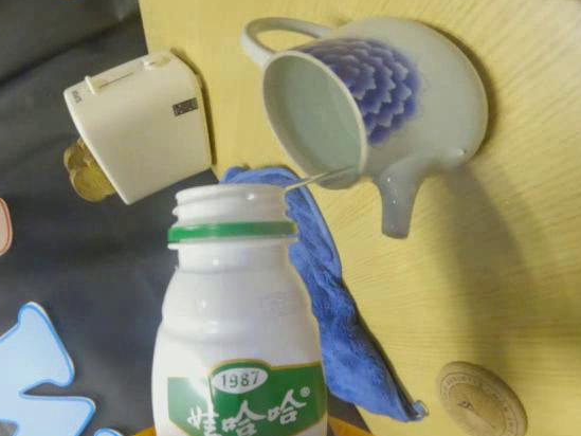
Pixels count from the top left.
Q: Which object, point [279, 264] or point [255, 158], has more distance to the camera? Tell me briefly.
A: Point [255, 158] is further away.
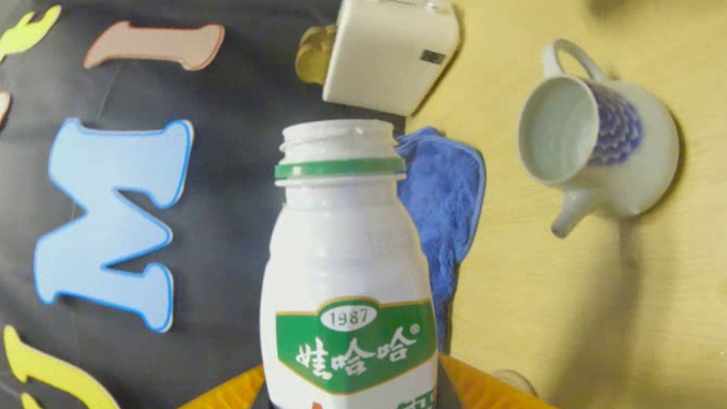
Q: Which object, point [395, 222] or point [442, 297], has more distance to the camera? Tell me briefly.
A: Point [442, 297] is further away.
